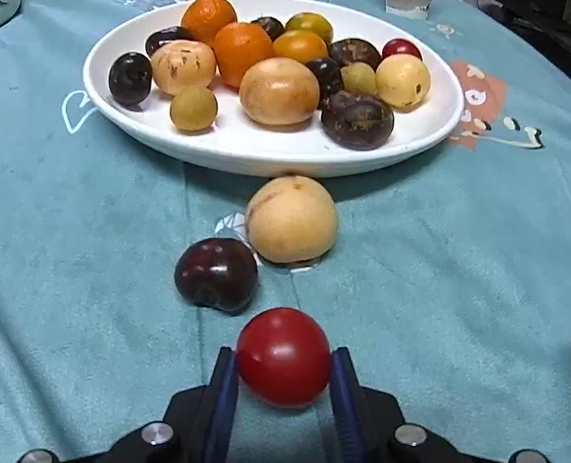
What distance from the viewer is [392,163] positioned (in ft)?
0.645

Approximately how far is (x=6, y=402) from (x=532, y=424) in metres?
0.213

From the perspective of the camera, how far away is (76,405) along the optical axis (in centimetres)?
12.4

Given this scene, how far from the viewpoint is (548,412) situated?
0.444 ft

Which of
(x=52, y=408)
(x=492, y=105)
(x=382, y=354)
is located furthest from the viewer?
(x=492, y=105)

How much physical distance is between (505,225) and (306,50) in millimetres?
167

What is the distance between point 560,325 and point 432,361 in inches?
3.16

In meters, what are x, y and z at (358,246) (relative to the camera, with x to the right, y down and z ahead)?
(0.034, 0.007, 0.188)

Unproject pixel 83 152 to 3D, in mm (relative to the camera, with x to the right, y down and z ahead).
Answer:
(-118, -47, 214)

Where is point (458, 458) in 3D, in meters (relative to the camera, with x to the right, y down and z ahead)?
(0.034, 0.044, 0.066)

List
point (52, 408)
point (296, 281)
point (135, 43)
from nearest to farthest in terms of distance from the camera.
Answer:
point (52, 408)
point (296, 281)
point (135, 43)

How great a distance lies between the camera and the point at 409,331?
0.160 meters

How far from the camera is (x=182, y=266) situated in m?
0.150

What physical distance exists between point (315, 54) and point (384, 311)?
0.176m

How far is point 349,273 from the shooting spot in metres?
0.177

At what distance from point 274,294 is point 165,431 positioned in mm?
95

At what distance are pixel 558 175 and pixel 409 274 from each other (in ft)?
0.532

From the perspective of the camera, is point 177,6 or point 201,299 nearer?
point 201,299

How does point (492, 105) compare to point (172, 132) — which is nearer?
point (172, 132)

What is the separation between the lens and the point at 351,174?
20.9 cm

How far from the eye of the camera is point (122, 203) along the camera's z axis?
190 mm

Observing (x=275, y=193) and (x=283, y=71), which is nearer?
(x=275, y=193)

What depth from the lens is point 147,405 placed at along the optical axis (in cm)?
12.8
